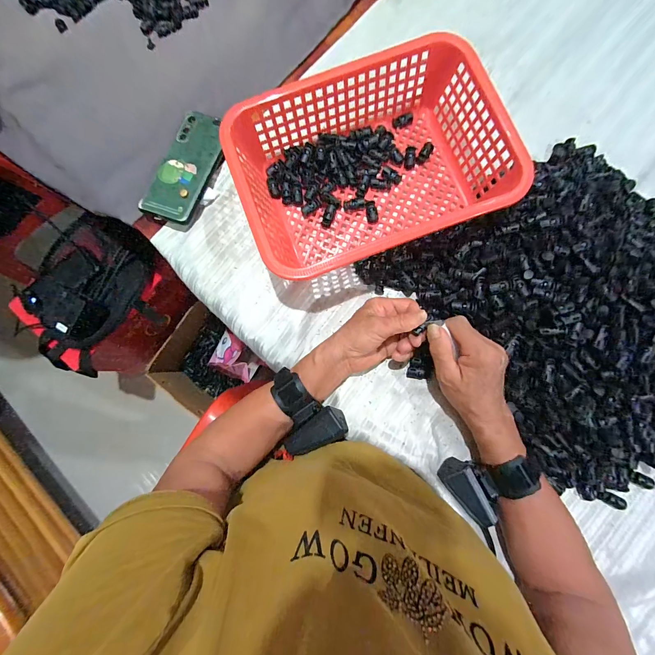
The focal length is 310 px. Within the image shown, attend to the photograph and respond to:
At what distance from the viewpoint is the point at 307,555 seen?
0.635 ft

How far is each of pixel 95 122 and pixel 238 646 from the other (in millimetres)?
601

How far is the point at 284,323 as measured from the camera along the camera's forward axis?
395 mm

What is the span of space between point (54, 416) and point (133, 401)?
0.20 meters

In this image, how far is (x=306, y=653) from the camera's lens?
149mm

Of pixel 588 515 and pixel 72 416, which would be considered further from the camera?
pixel 72 416

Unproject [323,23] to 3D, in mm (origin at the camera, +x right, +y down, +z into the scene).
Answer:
(-6, -435, 448)

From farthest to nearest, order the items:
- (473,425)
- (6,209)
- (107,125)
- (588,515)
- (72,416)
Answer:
(72,416), (6,209), (107,125), (588,515), (473,425)

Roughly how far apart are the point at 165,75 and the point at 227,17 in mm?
126

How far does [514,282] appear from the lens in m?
0.35

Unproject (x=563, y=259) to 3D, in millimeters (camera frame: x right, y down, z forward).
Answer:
(258, -75, 343)

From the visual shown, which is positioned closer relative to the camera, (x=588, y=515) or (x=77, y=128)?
(x=588, y=515)

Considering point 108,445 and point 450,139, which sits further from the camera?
point 108,445

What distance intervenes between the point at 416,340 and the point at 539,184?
24.0 centimetres

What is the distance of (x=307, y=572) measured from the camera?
0.606ft

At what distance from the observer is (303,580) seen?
18.1 cm

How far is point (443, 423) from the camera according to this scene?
14.78 inches

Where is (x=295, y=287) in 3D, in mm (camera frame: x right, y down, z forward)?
(-42, -51, 403)

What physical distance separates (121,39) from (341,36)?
31.4 cm

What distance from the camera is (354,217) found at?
409 millimetres

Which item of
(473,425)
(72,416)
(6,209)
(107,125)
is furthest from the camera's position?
(72,416)

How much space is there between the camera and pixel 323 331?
1.306 feet

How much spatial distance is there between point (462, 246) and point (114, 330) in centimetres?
65.2
